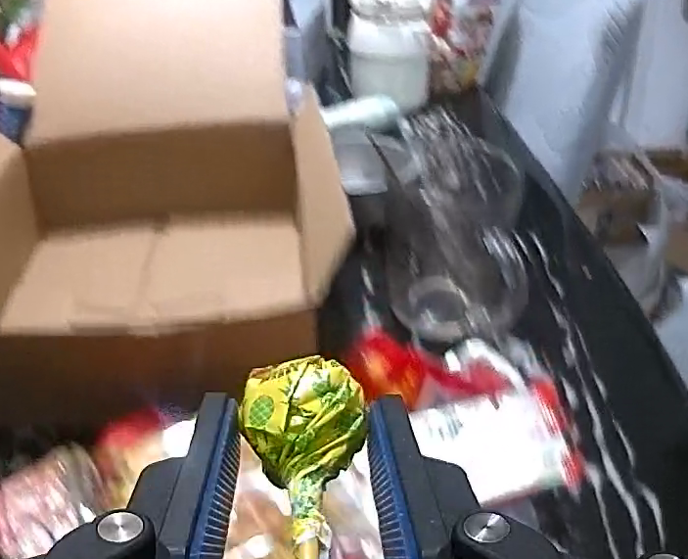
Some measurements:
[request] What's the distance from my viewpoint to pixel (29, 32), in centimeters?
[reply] 59.8 cm
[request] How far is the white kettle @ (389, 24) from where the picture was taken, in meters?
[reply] 0.643 m
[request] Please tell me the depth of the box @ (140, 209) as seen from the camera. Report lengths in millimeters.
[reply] 503 mm
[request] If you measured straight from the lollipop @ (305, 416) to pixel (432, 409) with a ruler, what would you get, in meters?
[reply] 0.191 m
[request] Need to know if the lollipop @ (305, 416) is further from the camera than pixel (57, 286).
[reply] no
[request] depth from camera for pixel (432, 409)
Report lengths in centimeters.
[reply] 29.3 cm
